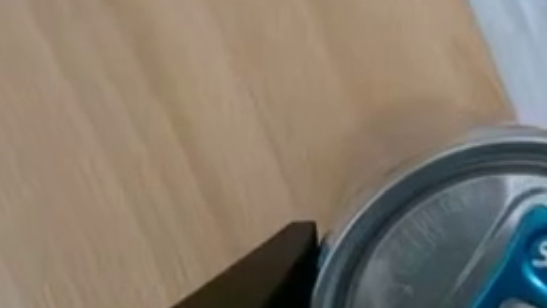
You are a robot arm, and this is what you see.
- What's the camera depth reading for pixel (197, 306) in inches?
- 3.2 inches
- Range to pixel (37, 75) in inches?
- 9.2 inches
- What's the z-distance of pixel (73, 43) from the camera in inches?
- 9.1 inches
